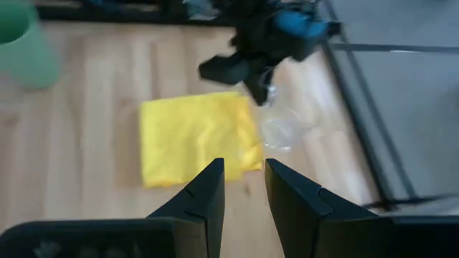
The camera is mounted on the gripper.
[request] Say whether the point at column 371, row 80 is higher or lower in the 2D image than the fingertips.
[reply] Higher
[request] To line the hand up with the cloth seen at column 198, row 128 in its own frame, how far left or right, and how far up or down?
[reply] 6.5 centimeters left, 9.3 centimeters down
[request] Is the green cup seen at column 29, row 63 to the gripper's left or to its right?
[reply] Left
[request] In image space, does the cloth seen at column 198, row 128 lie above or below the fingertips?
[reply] Above
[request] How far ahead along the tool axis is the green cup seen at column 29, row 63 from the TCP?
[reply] 24.6 centimeters
